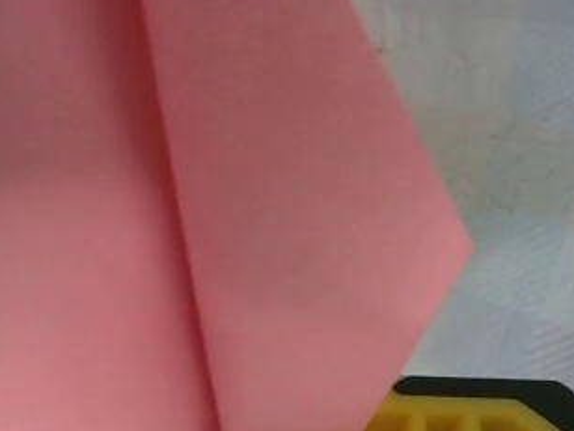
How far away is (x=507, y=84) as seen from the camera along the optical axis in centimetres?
26.0

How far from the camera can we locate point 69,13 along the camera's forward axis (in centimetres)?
10.4

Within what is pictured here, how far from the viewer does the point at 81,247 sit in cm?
11.9

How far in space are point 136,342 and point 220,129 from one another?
0.150 ft

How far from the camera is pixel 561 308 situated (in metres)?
0.431

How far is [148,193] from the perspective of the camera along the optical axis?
127 mm

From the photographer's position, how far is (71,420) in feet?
0.420

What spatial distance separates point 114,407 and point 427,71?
0.412 feet

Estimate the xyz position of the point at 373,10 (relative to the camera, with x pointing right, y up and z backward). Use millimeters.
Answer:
(20, 47, -174)

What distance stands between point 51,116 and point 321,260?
1.97 inches

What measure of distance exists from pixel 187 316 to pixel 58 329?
28 millimetres

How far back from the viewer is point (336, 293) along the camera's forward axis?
0.128 meters

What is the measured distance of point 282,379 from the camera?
13.7 cm

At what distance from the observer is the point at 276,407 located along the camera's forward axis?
14.0cm

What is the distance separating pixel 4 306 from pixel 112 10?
4.9 cm

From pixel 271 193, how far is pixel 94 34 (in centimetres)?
3.7

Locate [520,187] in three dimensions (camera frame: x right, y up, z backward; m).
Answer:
(0.092, 0.011, -0.305)

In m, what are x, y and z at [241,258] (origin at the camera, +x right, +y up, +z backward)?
(-0.008, -0.007, -0.125)
